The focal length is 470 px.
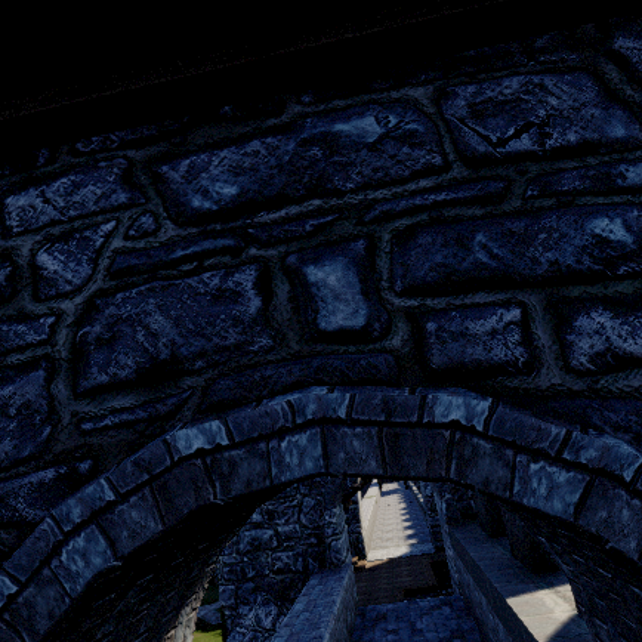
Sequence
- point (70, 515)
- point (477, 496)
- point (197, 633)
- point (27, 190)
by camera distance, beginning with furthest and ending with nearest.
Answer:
point (197, 633) → point (477, 496) → point (27, 190) → point (70, 515)

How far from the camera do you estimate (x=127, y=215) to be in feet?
7.09

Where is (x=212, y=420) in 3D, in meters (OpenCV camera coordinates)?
(-0.40, 0.37, 1.76)

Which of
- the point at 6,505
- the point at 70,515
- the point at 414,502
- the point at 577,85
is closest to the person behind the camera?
the point at 70,515

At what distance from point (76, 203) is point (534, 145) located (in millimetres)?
2071

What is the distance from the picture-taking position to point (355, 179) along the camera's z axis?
2.05m

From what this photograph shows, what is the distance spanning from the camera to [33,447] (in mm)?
1933

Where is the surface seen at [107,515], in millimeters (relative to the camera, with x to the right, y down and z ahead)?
(-775, 704, 1721)

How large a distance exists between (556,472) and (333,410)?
0.76m

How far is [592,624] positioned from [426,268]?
2794mm

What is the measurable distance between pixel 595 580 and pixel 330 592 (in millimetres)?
8888

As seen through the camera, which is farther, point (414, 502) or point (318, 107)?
point (414, 502)

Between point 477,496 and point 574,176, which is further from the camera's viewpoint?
point 477,496

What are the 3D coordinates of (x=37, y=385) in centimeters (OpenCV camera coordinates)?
(-120, 27, 200)

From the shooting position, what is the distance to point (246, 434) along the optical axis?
1728 mm

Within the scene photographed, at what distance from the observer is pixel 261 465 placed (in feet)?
5.55

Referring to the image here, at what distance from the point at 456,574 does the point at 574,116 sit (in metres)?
12.7

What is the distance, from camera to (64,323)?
6.76 feet

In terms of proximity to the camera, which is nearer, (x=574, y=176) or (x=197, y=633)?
(x=574, y=176)

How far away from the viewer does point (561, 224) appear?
6.14 feet

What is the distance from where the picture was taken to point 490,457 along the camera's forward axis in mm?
1595

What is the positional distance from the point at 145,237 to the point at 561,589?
270 inches

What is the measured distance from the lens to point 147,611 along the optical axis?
2.61m
